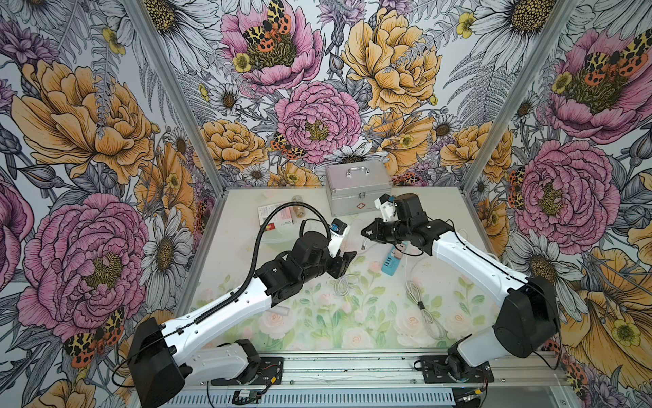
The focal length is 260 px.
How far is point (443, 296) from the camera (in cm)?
90.0
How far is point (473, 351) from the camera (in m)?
0.609
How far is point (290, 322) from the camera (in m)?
0.848
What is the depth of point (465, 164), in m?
1.184
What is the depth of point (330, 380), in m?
0.743
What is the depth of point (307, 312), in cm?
86.6
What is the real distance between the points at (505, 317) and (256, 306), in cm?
45.0
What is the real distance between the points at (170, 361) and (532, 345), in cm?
58.9
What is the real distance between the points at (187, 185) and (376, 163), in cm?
78.1
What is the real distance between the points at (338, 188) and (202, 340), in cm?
69.7
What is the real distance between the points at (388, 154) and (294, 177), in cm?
45.1
